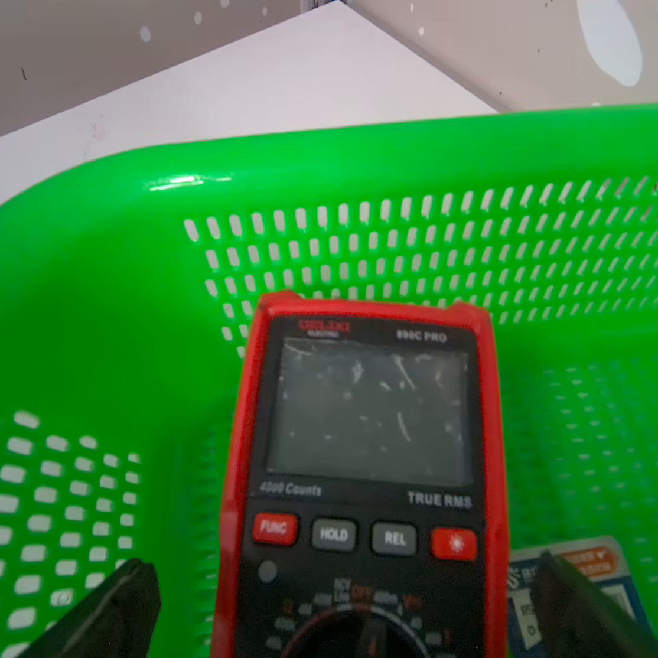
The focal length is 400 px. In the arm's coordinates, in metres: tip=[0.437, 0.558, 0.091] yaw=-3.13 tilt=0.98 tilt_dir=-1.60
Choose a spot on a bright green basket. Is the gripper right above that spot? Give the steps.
Bright green basket: pixel (81, 246)
Going straight down, the gripper lands at: (342, 578)
Error right in the picture: about -0.081 m
Error up in the picture: about 0.081 m
Picture right, in the arm's axes = (cos(yaw), sin(yaw)) = (cos(-3.13), sin(-3.13)) = (-1.000, -0.012)
Picture up, in the arm's axes = (-sin(yaw), cos(yaw)) = (0.012, -1.000)
Move = error right * picture right + error up * picture up = -0.081 * (-1.000, -0.012) + 0.081 * (0.012, -1.000) = (0.082, -0.080) m
New position = tip + move = (0.437, 0.558) + (0.082, -0.080) = (0.519, 0.478) m
Distance to move = sqrt(0.082^2 + (-0.080)^2) = 0.115 m
Lined up (within 0.02 m)? 0.115 >= 0.02, so no
